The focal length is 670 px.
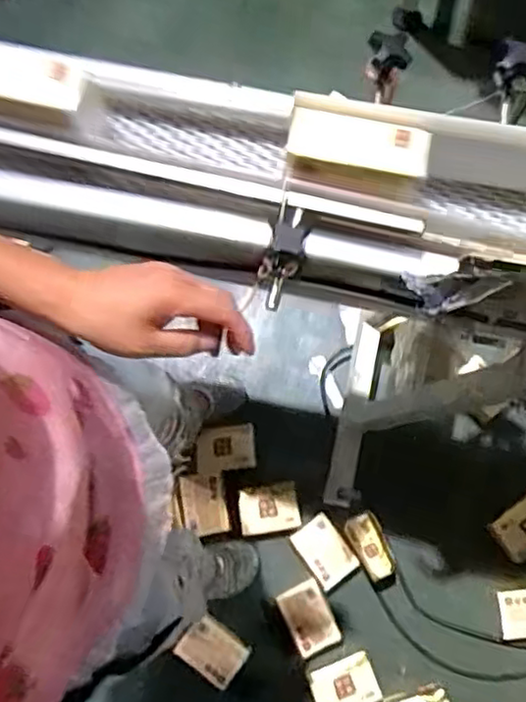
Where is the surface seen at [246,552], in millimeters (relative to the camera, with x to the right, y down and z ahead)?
(-30, 397, 1359)

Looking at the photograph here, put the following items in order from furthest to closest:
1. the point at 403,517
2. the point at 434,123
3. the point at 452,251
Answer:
the point at 403,517
the point at 452,251
the point at 434,123

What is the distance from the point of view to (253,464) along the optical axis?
4.479ft

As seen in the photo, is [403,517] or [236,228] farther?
[403,517]

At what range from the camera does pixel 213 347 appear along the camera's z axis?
502 millimetres

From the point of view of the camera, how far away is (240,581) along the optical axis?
4.407ft

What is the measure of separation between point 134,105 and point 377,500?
1.08 metres

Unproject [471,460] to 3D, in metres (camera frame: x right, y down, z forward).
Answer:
(0.459, 0.241, 1.469)

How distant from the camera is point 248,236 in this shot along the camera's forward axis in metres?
0.66

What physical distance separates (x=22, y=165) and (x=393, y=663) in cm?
110.1

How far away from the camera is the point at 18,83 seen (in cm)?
60.7

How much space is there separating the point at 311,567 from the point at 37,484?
3.480 ft

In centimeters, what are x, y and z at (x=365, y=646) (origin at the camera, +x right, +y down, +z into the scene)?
(19.7, 56.1, 130.1)

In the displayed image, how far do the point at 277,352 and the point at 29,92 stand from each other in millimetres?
925

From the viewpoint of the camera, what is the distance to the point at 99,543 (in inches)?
17.26

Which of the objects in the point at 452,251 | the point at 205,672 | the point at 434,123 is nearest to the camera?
the point at 434,123

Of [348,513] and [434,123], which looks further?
[348,513]

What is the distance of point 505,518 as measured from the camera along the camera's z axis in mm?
1313

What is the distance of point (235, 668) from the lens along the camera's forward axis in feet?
4.18

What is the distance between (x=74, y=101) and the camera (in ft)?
2.00

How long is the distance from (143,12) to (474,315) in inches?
51.10

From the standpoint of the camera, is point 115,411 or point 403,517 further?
point 403,517

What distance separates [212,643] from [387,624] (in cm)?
33.5
